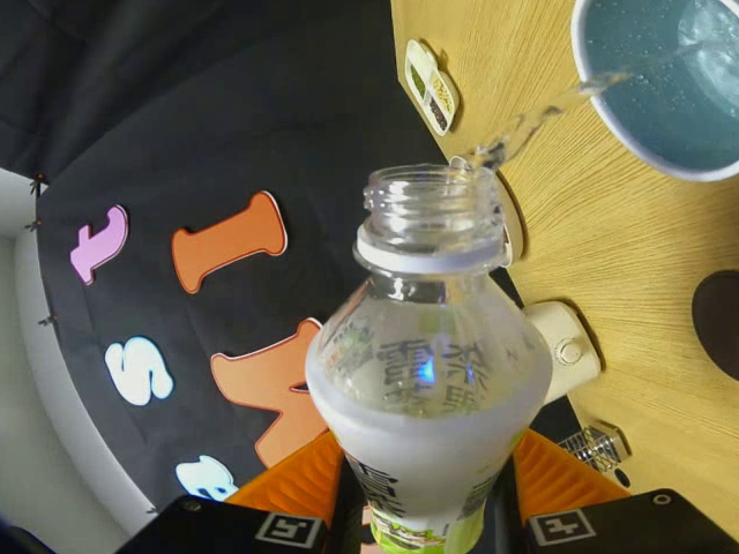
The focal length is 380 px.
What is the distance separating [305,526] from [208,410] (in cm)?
90.6

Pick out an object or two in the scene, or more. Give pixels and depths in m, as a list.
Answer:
- small tag (564,529): 0.058 m
- wooden table (659,276): 0.275 m

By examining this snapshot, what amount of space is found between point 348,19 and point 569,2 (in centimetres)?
95.6

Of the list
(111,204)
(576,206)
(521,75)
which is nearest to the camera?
(521,75)

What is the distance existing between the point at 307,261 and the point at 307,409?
366 mm

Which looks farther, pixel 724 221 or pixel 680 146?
pixel 724 221

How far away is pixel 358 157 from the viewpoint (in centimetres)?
82.5

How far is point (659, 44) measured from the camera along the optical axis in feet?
0.317

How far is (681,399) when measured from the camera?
0.301 metres

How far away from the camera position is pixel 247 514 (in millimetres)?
74

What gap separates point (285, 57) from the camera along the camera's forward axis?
2.947 ft

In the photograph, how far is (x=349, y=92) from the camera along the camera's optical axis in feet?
2.791

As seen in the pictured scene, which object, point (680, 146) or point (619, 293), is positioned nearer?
point (680, 146)

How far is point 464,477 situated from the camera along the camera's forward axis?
0.081 m

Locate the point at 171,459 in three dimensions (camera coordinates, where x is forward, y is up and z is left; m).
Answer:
(0.852, -0.591, 0.590)

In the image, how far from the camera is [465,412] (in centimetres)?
7.1

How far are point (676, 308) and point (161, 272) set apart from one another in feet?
3.464

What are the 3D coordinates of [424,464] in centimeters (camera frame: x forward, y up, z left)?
(7.6, -4.9, -1.1)
